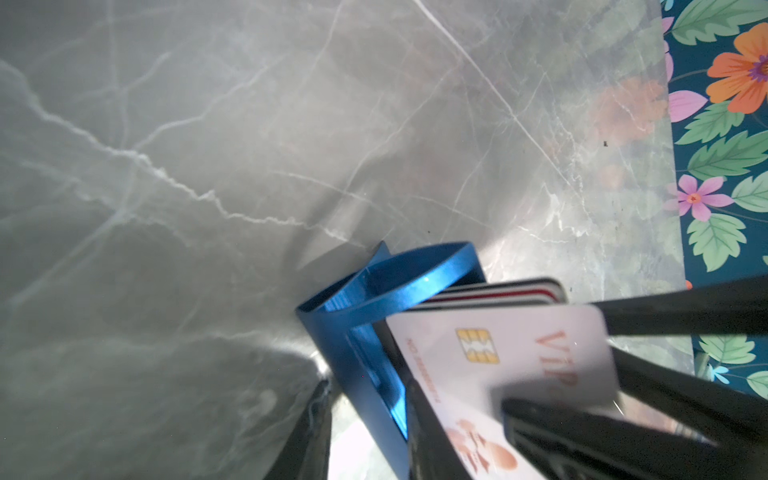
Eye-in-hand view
which way in the cam pic up or down so the jaws face the chip near (475, 346)
Tell me briefly. -> Direction: up.
how much do we shift the wrist sideways to center the fingers on the chip near (475, 346)
Tell me briefly. -> 2.8 cm right.
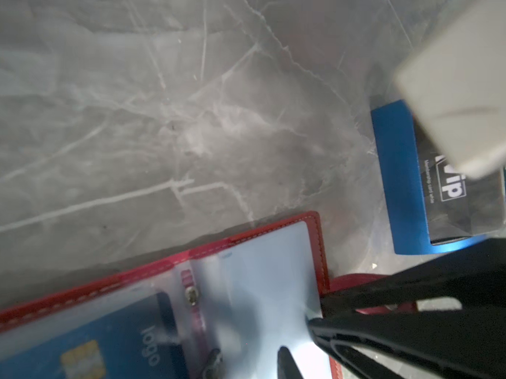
which way in the cam pic up or down so the jaws face the blue tray near (397, 171)
Tell me briefly. -> Direction: up.
how much do we shift the wrist sideways to center the fingers on the blue card near (97, 361)
Tell me briefly. -> 5.0 cm left.
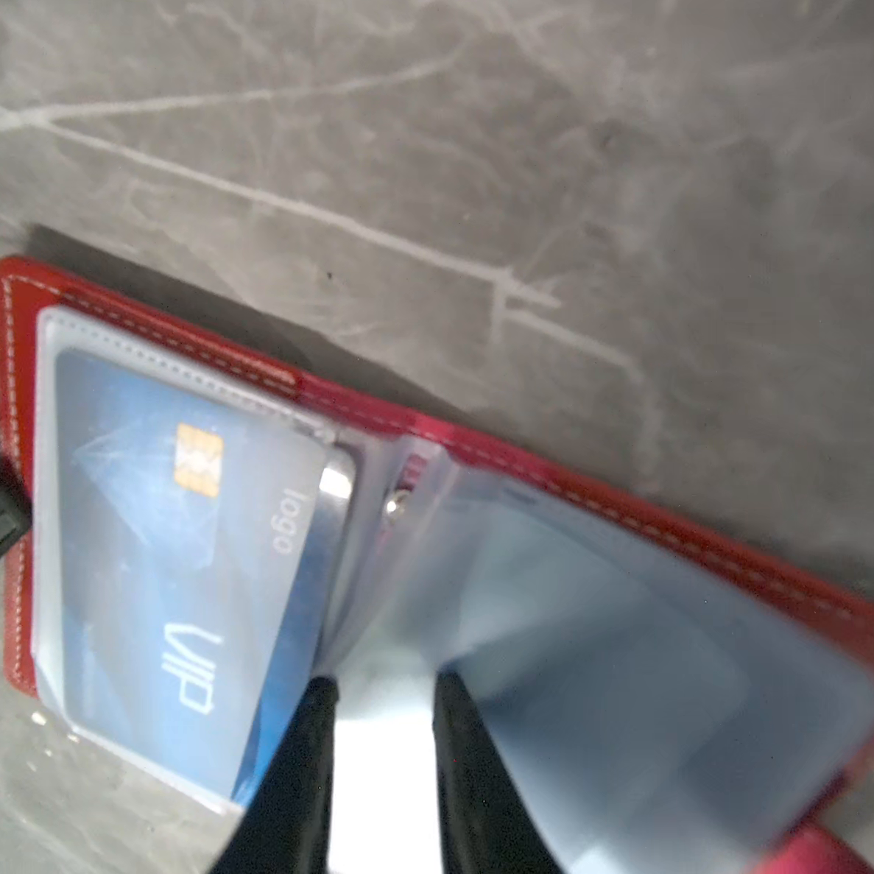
which way in the cam pic up or down so the jaws face the light blue credit card near (161, 540)
Tell me briefly. -> Direction: up.
how much do we shift the wrist sideways to center the fingers on the light blue credit card near (161, 540)
Tell me briefly. -> 4.1 cm left.
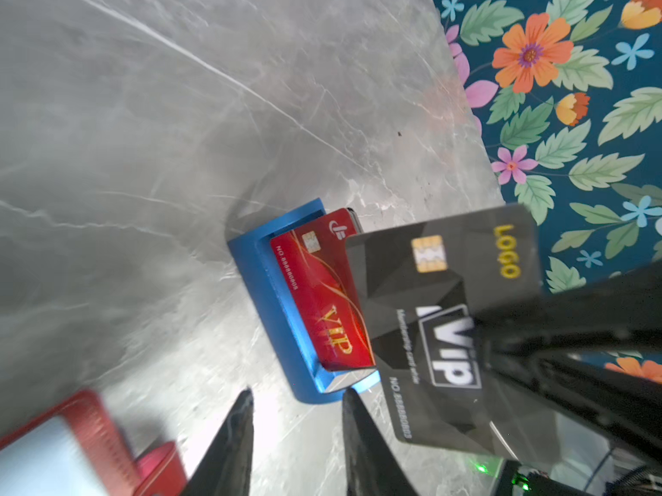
which way in the cam pic up or down so the jaws face the dark card near (440, 284)
Tell me briefly. -> Direction: up.
how much do we shift the wrist sideways to center the fingers on the dark card near (440, 284)
Tell me briefly. -> 4.3 cm right.
